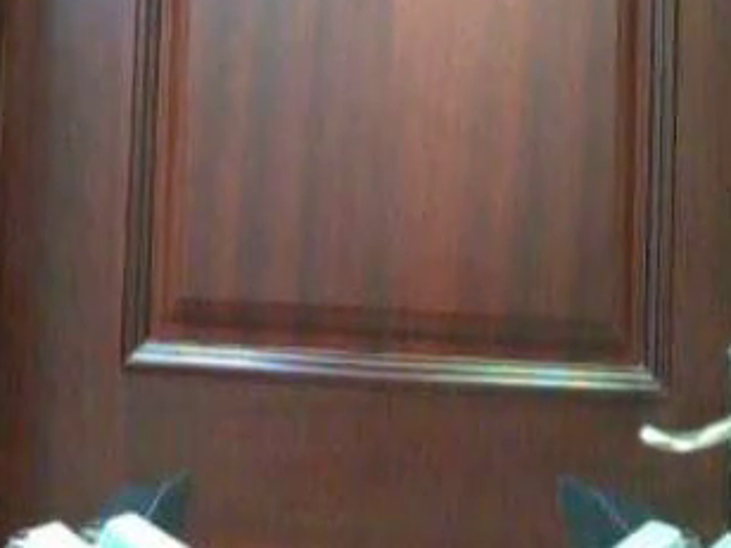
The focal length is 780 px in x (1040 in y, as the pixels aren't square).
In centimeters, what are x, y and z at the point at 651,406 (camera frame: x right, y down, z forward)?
(22.3, 7.8, 60.9)

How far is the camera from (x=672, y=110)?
0.611 m

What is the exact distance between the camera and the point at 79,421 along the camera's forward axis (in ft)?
2.059

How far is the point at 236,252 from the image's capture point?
2.051 ft

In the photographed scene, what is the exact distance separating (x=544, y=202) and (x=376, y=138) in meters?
0.139

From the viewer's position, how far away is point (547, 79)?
0.615 meters

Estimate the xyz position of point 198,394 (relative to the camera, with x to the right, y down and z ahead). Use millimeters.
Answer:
(-137, 74, 625)

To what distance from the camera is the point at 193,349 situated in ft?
2.053

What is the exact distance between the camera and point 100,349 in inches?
24.72

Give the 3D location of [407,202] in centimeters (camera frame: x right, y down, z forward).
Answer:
(3.3, -4.3, 61.9)

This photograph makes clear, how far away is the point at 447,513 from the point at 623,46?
0.311 meters

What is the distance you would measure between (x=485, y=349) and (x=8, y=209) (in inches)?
15.86

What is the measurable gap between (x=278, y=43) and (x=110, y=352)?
9.27 inches

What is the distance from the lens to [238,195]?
0.625m

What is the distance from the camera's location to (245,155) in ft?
2.051

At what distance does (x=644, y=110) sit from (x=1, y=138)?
52.5 centimetres

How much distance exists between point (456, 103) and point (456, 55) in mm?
29

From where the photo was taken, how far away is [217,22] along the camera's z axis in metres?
0.626
